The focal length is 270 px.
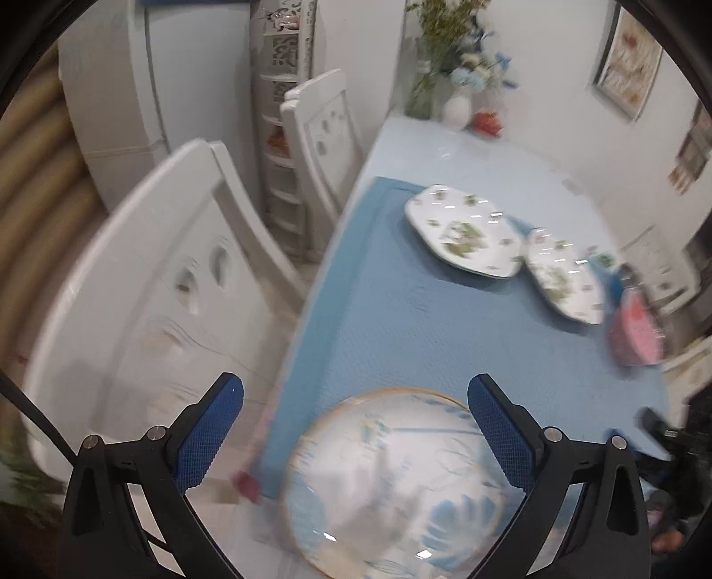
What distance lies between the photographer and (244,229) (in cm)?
33.1

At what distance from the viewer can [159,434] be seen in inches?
2.40

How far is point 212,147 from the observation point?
23.8 centimetres

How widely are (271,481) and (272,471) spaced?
0.010 meters

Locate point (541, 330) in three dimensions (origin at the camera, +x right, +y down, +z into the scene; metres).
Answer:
(0.265, 0.046, 0.318)

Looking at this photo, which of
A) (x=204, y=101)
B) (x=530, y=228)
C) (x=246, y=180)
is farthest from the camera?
(x=246, y=180)

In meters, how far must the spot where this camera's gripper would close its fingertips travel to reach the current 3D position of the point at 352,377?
0.137

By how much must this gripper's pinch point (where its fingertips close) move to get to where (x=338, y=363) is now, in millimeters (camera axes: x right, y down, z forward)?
(-15, 31, 137)

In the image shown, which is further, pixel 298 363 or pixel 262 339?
pixel 262 339

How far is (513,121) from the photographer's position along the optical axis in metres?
0.708

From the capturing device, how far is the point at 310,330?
28.4 centimetres

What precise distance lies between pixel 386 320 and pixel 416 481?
0.173 metres

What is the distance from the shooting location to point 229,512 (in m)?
0.187

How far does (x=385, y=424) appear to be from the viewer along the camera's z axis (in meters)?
0.224

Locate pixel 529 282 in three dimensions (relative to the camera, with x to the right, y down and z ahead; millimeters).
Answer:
(273, -24, 363)

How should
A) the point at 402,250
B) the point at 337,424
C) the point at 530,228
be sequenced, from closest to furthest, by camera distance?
the point at 337,424 < the point at 402,250 < the point at 530,228

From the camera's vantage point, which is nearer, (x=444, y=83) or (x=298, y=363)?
(x=298, y=363)

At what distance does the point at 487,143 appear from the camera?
716mm

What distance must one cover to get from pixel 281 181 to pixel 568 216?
3.426 feet

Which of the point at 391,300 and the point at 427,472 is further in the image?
the point at 391,300

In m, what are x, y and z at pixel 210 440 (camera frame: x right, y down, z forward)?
(-0.050, 0.049, 0.076)

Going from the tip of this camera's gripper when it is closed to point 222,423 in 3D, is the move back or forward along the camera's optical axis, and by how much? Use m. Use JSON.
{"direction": "back", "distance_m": 0.044}

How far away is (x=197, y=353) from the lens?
0.828ft

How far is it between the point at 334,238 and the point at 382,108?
580mm

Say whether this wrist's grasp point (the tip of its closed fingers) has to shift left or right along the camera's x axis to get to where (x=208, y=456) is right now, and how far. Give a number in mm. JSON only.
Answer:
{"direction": "left", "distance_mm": 50}

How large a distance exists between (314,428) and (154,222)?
220mm

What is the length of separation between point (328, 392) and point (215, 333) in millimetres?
145
